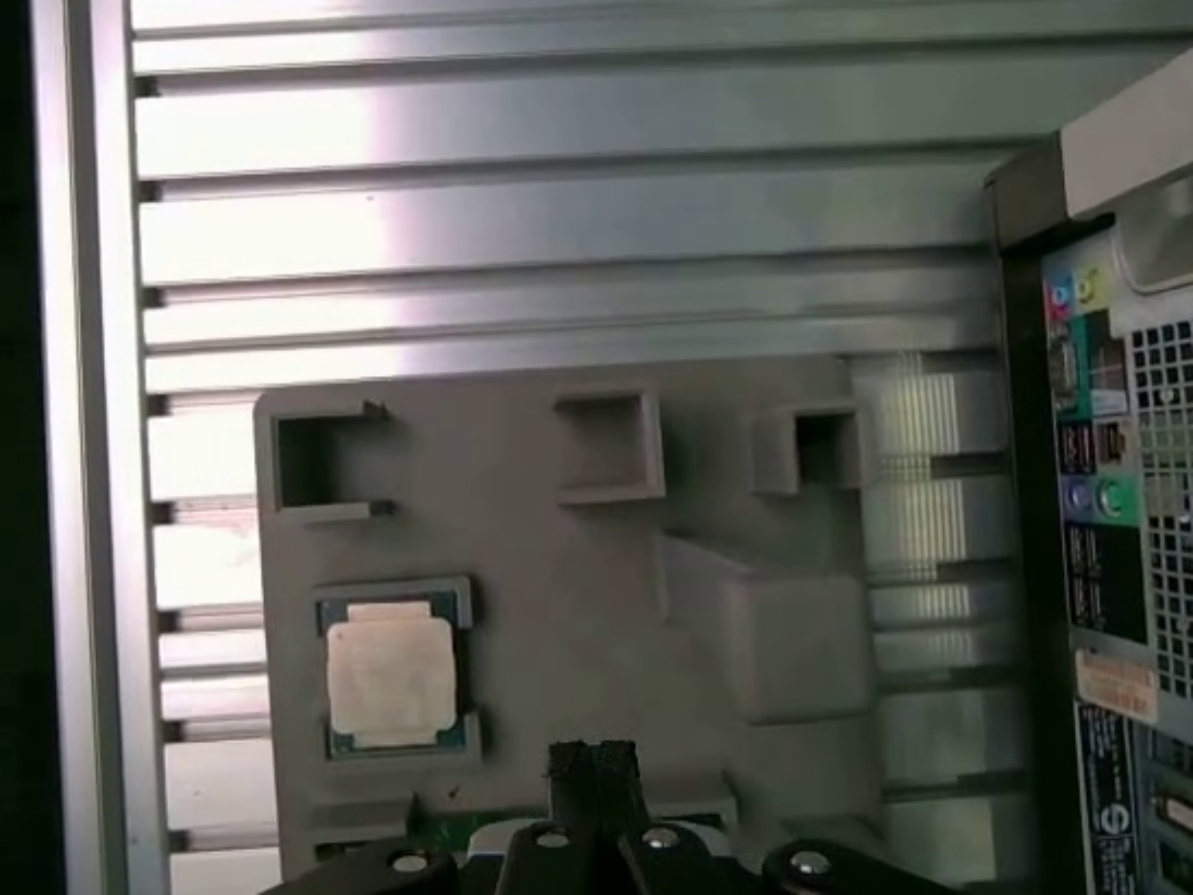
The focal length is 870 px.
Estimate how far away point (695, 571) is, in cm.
25.3
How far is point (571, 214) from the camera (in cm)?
32.2
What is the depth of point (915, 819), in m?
0.318
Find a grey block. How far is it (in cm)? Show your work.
Position in the image: (789, 641)
Edges: (744, 717), (776, 572)
Size in pixels = sqrt((776 - 744)^2 + (717 - 572)^2) = 148 px
True size ≈ 3.0 cm
Depth = focal length * true size / size in pixels = 870 * 3.0 / 148 = 17.6 cm
